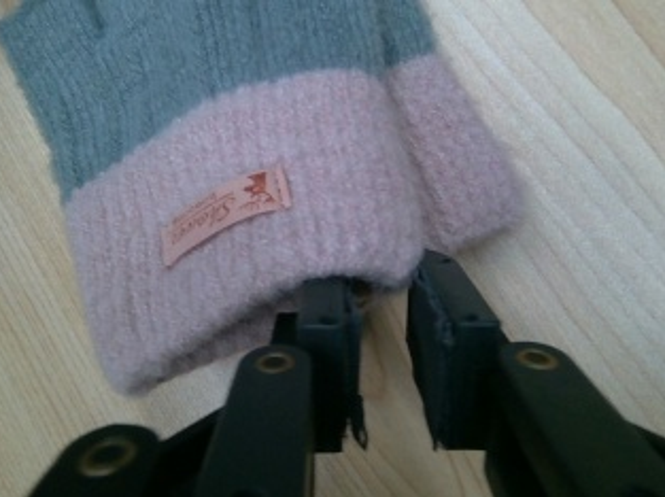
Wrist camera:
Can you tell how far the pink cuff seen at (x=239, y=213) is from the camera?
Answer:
8.6 centimeters, roughly.
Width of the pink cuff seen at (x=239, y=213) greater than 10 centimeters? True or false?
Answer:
false
